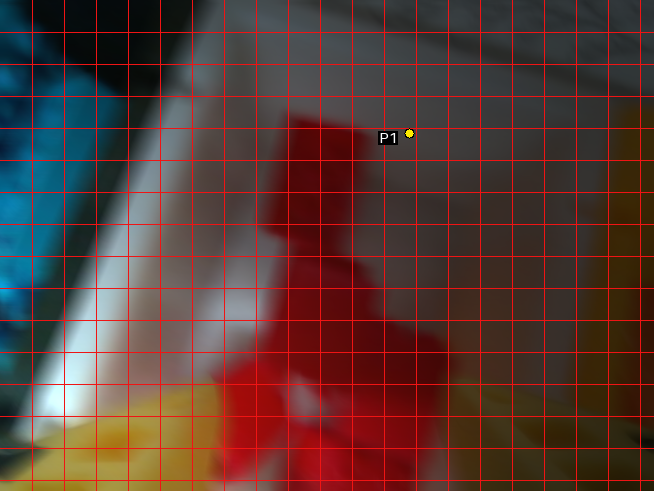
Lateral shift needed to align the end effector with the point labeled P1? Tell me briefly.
28 mm right or so.

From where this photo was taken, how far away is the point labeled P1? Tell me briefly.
144 mm.

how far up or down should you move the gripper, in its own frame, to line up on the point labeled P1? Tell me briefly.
I'd say 47 mm up.

